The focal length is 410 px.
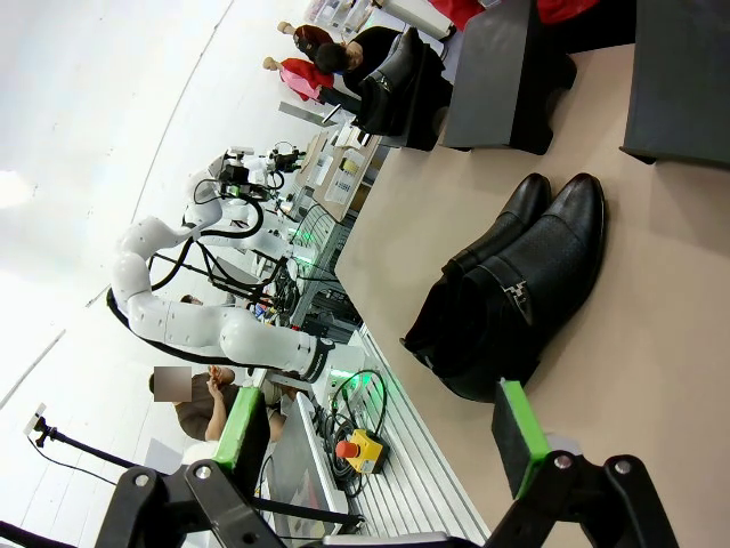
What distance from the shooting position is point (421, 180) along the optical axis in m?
0.88

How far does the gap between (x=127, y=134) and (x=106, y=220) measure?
97.6cm

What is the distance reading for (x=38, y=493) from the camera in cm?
171.4

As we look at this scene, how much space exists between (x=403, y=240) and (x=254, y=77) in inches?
163.69

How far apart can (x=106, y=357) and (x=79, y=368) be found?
0.34 m

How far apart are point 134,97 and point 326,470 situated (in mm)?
4410

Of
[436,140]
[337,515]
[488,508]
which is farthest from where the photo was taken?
[436,140]

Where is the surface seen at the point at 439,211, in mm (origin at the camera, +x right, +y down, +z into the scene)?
(136, -130, 750)

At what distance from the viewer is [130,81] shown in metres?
3.63

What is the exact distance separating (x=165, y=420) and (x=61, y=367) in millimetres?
1057

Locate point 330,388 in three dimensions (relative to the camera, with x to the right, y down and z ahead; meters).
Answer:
(-0.093, 0.279, 1.057)

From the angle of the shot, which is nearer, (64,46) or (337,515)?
(337,515)

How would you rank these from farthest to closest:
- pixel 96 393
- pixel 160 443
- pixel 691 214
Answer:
pixel 96 393 > pixel 160 443 > pixel 691 214

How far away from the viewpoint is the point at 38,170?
11.276 ft

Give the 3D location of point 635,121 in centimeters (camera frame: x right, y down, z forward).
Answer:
(24.6, -14.6, 30.0)

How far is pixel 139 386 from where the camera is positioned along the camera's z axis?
122.55 inches

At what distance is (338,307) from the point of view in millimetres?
2584

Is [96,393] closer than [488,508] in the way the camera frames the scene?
No

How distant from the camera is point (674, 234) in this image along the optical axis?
11.82 inches

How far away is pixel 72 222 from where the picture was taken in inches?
147.20

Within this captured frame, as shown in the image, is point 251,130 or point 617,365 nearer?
point 617,365

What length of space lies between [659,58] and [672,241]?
0.17 metres

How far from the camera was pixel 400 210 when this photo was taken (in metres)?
0.92
